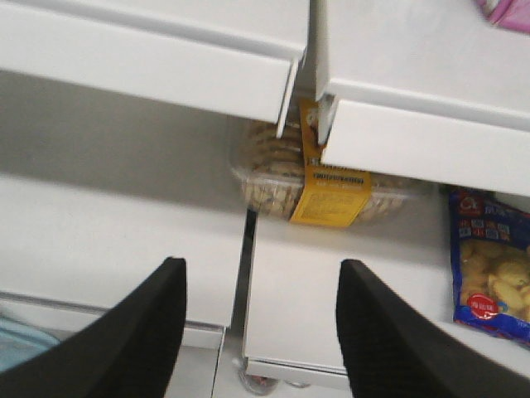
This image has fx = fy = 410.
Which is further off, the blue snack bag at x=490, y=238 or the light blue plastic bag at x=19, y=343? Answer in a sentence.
Between the light blue plastic bag at x=19, y=343 and the blue snack bag at x=490, y=238, the one that lies farther from the camera is the blue snack bag.
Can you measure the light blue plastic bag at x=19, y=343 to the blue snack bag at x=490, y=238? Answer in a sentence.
A straight line from the light blue plastic bag at x=19, y=343 to the blue snack bag at x=490, y=238 would be 20.6 inches long.
